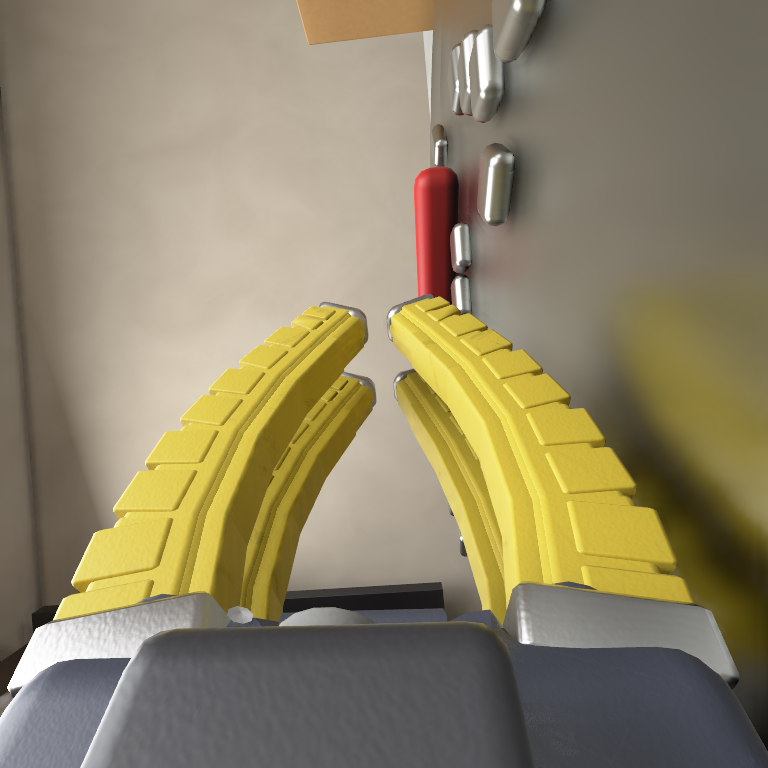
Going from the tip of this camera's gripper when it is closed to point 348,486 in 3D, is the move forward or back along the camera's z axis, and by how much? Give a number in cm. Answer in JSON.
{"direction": "forward", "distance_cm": 136.5}

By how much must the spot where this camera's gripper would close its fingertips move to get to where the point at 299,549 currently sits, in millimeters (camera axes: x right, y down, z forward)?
(-332, 663, 1374)

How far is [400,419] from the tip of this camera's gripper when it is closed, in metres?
1.366

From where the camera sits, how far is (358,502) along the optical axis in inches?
59.45

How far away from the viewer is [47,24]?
61.51 inches

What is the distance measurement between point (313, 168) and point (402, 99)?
43.6 cm

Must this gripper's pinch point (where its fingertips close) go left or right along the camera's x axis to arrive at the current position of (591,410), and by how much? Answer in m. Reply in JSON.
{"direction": "right", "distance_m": 0.052}

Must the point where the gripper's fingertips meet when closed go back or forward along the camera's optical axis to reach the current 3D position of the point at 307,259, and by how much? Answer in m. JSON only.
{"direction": "forward", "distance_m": 1.371}

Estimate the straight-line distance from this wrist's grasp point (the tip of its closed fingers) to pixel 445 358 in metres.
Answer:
0.045

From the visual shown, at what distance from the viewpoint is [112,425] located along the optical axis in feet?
5.093

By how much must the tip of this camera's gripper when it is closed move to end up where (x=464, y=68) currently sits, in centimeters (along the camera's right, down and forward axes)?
(3.4, -11.9, 1.1)

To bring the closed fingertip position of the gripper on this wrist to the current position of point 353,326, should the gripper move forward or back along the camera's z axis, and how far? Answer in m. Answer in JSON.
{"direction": "back", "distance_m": 0.021}

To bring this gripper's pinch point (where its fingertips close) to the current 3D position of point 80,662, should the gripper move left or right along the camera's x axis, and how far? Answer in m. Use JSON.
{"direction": "left", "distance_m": 0.039}

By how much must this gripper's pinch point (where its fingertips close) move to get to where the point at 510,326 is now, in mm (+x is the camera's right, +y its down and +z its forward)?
(52, -13, 10)

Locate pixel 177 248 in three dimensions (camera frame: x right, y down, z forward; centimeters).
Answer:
(-82.5, -54.1, 154.0)

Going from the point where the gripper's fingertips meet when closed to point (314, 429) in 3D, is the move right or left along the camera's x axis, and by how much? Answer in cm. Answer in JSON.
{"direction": "left", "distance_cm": 2.2}

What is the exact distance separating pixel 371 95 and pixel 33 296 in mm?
1578

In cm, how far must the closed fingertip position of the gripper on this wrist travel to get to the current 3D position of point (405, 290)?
140.3

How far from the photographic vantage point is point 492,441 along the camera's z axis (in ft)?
0.264

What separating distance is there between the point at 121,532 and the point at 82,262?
77.28 inches
